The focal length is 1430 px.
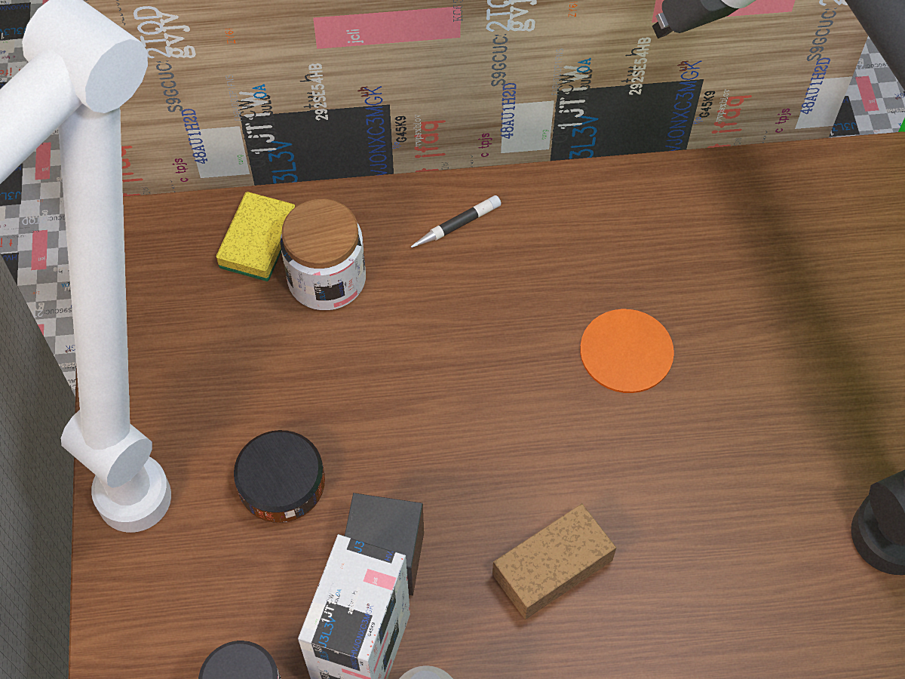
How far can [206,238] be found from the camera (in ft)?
5.005

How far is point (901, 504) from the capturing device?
1.252 metres

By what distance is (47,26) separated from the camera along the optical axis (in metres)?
0.906

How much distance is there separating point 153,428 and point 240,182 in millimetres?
537

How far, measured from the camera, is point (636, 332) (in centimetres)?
146.8

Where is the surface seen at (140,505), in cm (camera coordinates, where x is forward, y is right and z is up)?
(134.3, -29.3, -15.6)

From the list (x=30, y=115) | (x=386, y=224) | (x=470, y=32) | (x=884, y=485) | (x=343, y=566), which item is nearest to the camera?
(x=30, y=115)

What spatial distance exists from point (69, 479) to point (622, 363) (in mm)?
827

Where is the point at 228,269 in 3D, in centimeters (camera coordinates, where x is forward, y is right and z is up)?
(150.3, -23.5, 7.3)

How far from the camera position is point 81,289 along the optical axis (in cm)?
107.9

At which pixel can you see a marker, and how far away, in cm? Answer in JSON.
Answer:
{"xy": [460, 220], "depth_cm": 152.3}

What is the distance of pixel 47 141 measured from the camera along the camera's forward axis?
96.79 inches

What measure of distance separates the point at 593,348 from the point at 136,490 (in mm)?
475

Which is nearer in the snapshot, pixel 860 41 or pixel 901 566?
pixel 901 566

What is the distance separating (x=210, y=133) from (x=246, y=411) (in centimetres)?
48.4

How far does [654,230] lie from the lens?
1532 mm

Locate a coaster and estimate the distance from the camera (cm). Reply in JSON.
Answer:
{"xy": [627, 351], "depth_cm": 145.8}

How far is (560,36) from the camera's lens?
5.507 ft

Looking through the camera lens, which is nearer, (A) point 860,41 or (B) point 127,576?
(B) point 127,576
